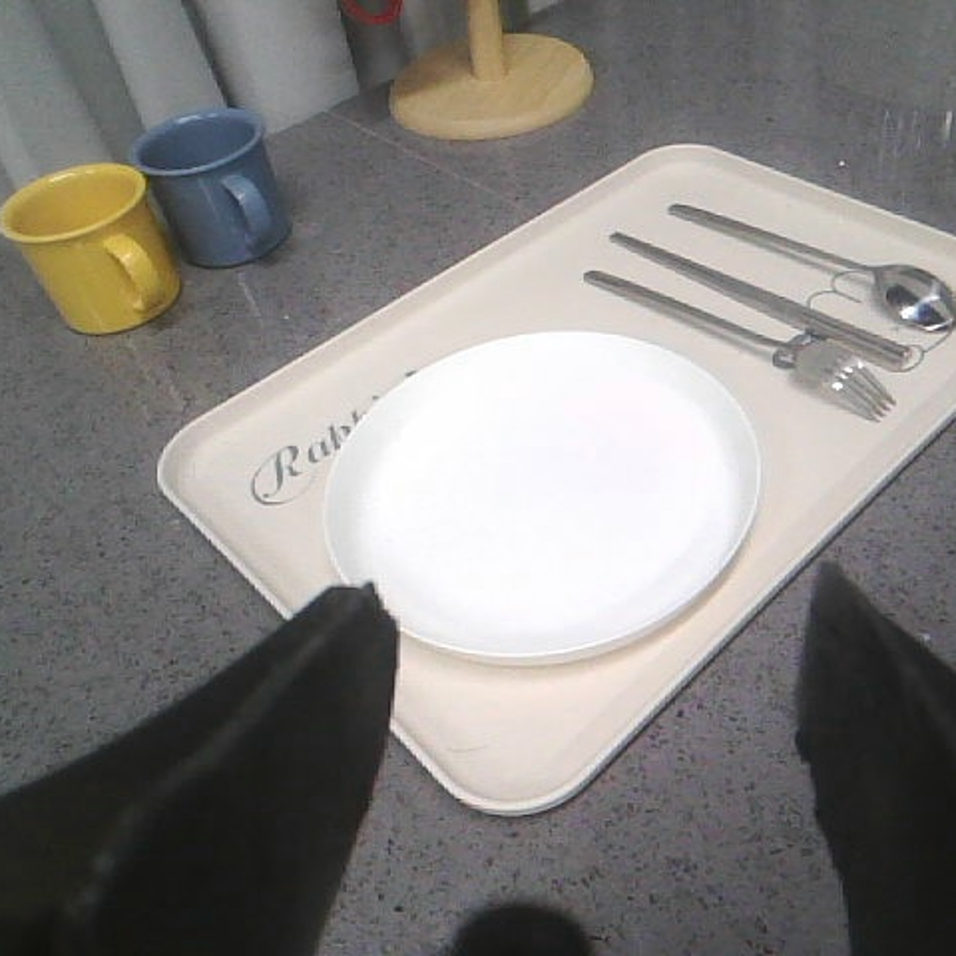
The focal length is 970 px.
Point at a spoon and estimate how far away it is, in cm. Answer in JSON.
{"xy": [917, 297], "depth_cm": 49.7}
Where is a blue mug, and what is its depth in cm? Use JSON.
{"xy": [204, 160], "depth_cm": 58.4}
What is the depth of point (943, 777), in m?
0.09
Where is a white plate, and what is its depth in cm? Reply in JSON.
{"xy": [548, 488], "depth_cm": 42.8}
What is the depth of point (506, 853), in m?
0.32
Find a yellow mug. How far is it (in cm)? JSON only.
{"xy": [84, 228], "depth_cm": 50.1}
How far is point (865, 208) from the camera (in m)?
0.55
